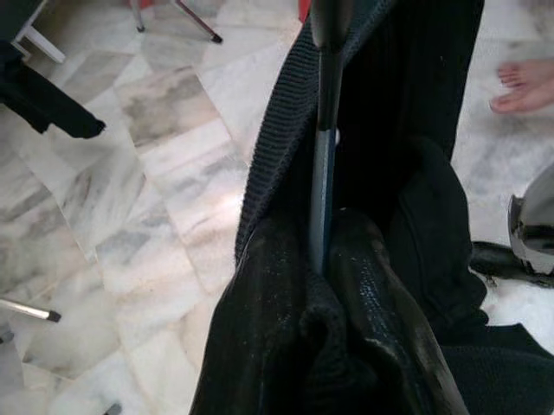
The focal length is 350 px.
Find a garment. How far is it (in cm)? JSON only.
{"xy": [29, 94], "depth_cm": 90.1}
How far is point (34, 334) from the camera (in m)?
1.027
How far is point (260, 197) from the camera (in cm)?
8.7
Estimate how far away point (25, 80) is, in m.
0.881
